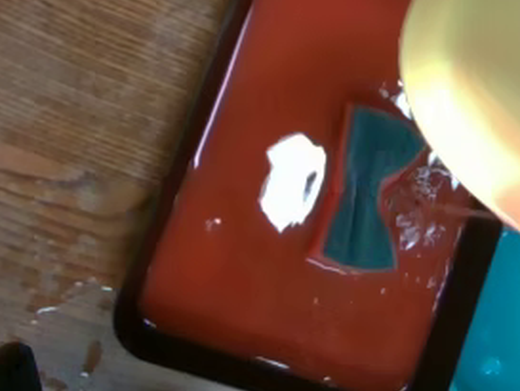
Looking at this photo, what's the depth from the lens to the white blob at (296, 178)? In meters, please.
0.364 m.
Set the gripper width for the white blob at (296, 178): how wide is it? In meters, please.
0.033 m.
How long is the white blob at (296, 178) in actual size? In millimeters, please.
57 mm.
